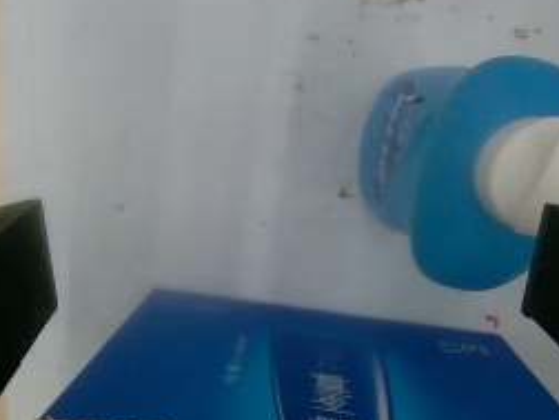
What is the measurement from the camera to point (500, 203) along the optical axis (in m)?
0.139

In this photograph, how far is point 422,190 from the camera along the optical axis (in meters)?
0.171

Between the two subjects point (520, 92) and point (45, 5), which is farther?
point (45, 5)

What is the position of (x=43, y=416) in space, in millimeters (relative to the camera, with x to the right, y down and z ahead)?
(-100, 88, 197)

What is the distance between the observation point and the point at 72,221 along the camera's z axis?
1.110 ft

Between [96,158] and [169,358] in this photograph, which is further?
[96,158]

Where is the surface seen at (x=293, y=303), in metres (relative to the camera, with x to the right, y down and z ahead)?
(0.009, 0.066, 0.345)

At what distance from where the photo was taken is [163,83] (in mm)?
315

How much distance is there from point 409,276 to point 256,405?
15.6cm

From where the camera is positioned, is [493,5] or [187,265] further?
[187,265]

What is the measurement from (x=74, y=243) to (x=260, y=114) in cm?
16.6

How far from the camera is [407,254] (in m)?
0.334

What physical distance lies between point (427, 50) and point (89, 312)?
29.8cm

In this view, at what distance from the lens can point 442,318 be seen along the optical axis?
343 mm

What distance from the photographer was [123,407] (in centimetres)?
20.9

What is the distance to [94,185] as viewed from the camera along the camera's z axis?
13.07 inches

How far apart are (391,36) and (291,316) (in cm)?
19.1

